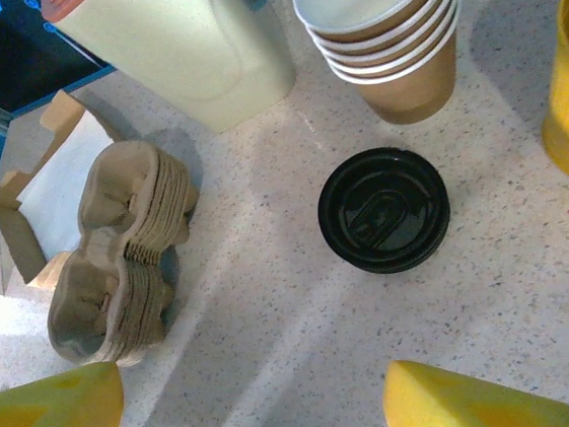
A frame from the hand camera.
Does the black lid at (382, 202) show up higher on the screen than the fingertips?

Yes

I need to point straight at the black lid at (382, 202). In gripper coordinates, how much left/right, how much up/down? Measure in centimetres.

Right: 10.1 centimetres / down: 3.8 centimetres

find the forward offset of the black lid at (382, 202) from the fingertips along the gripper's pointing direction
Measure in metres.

0.211 metres

